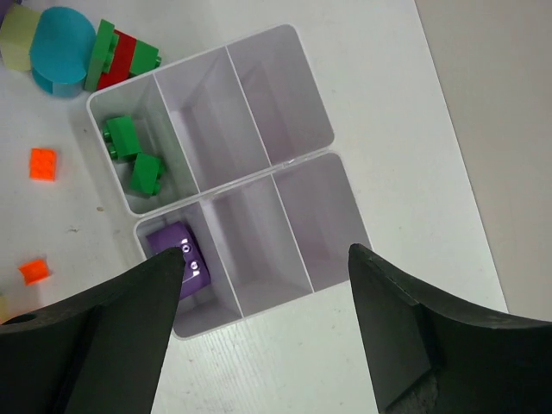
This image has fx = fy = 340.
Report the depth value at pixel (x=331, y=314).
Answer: 386 mm
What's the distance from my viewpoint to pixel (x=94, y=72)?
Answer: 266 mm
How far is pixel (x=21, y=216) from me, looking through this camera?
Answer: 273 mm
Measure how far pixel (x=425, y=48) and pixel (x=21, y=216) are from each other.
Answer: 540 mm
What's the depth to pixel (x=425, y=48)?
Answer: 499 mm
